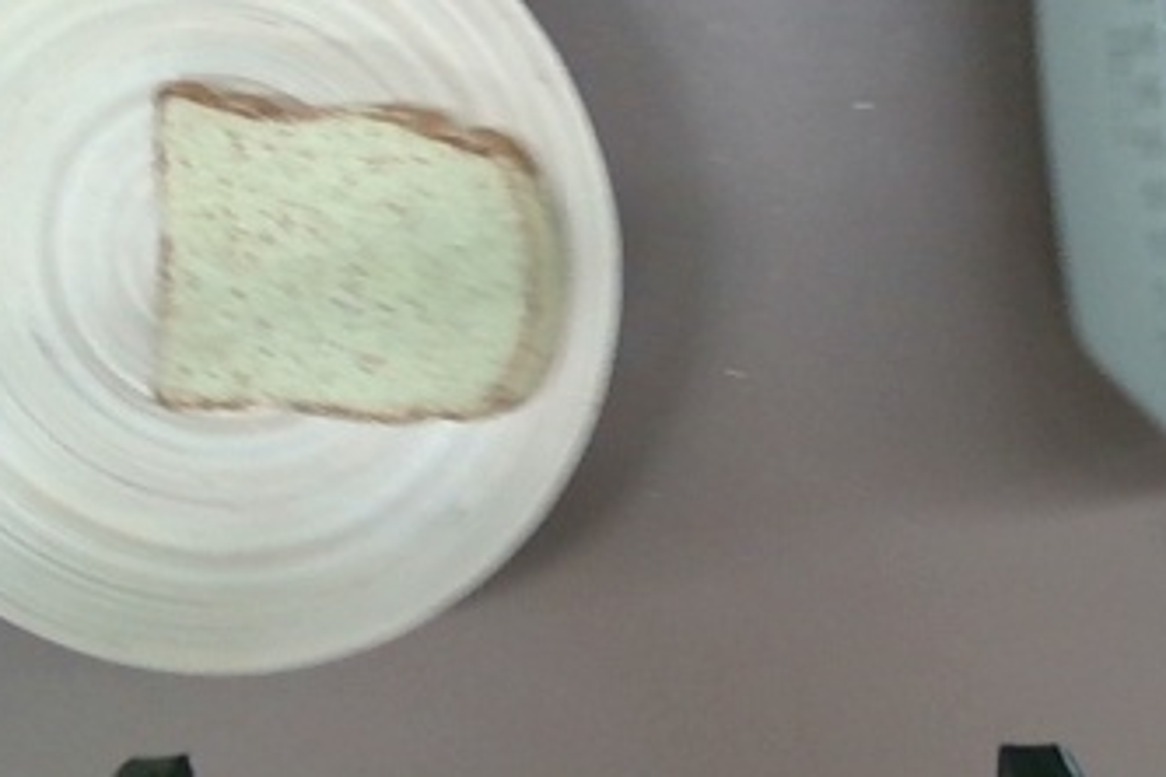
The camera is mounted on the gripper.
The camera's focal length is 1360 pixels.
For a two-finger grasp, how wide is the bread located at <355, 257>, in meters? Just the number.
0.146
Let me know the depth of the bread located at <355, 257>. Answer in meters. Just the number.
0.474
